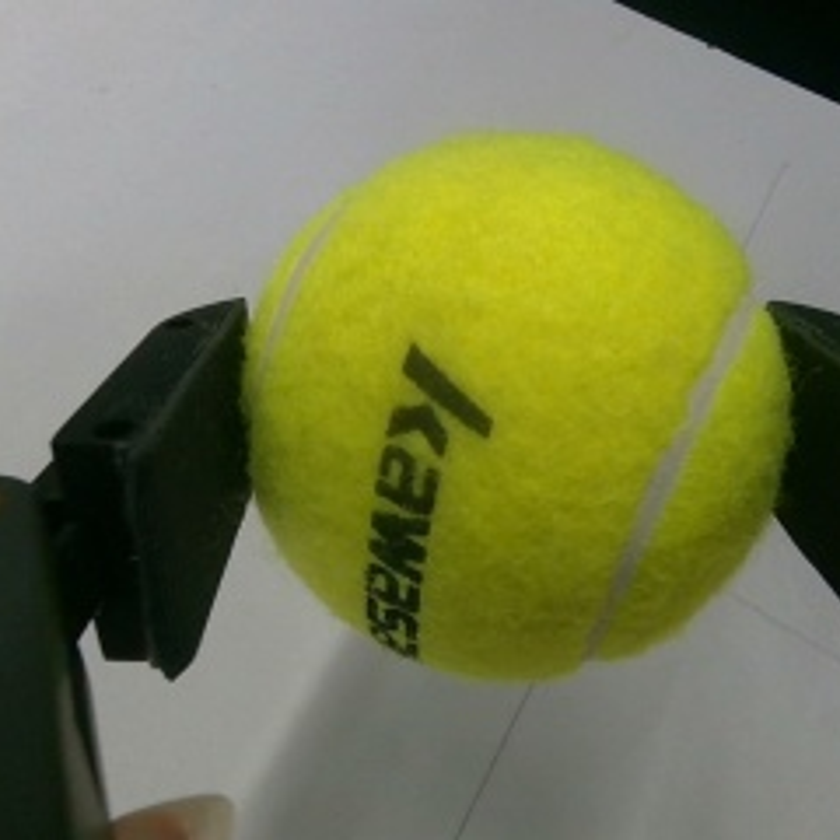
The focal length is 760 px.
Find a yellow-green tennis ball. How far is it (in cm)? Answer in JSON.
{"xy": [519, 383], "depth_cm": 7.6}
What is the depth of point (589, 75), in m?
0.31
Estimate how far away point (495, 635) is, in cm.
8.7
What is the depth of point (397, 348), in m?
0.08
